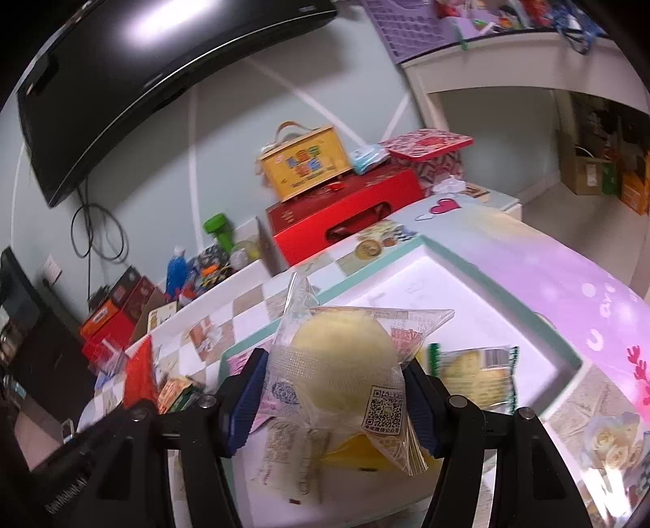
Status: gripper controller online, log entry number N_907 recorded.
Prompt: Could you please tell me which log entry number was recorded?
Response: The recorded log entry number is N_907.

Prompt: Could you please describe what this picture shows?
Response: A black gripper is holding a clear plastic package with a pale, rounded item inside above a tray of other packets, on a table with various boxes and bottles behind it.

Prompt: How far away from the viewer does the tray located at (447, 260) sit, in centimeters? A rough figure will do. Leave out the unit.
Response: 25

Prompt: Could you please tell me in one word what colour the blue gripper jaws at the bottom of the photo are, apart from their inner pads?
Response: Black

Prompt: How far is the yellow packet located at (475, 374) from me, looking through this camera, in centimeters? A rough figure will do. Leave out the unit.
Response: 15

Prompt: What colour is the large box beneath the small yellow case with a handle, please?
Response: Red

